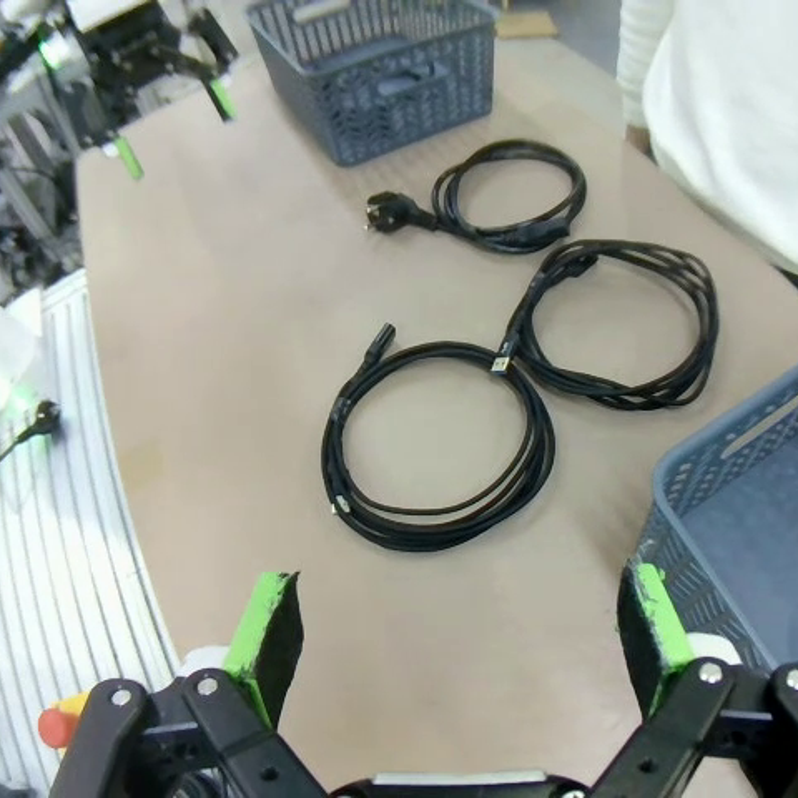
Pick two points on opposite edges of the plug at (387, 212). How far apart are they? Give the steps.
Physical span ≈ 5.3 cm
Opposite edges: (366, 214), (423, 210)
Span in the image = √((423 - 366)² + (214 - 210)²) = 57 px
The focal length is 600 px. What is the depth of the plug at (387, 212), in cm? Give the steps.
Depth = focal length · physical span / span in the image = 600 · 5.3 / 57 = 55.8 cm
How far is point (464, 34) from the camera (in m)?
0.54
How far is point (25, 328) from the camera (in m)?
0.70
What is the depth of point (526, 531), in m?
0.40
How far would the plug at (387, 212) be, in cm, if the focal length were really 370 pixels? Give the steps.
Depth = focal length · physical span / span in the image = 370 · 5.3 / 57 = 34.4 cm
